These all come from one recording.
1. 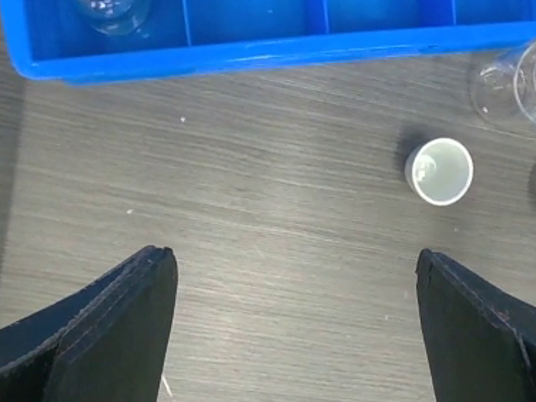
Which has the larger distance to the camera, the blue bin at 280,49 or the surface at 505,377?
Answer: the blue bin at 280,49
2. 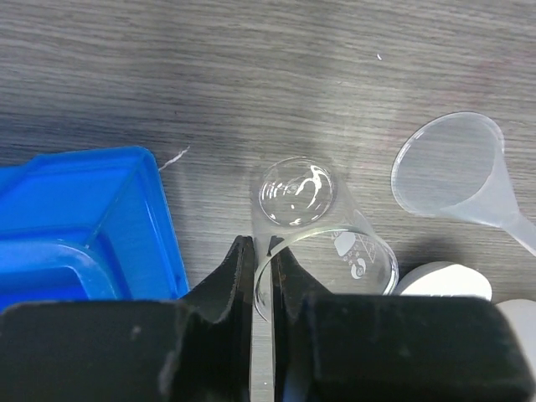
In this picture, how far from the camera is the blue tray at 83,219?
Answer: 10 cm
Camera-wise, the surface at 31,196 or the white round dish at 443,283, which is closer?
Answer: the surface at 31,196
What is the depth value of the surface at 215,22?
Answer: 14 cm
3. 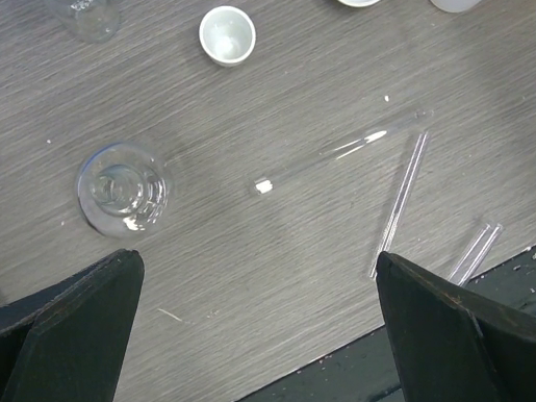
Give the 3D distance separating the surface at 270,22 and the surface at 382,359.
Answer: 33 cm
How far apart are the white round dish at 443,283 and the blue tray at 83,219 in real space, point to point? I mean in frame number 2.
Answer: 21 cm
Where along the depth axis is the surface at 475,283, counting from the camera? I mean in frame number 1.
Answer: 11 cm
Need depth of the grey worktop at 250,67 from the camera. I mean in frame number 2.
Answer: 15 cm
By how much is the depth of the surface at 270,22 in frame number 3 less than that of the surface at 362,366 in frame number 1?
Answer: 6 cm
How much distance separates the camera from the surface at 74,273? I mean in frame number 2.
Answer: 20 cm
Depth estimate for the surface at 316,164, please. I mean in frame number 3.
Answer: 37 cm
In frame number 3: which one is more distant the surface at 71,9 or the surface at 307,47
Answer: the surface at 307,47
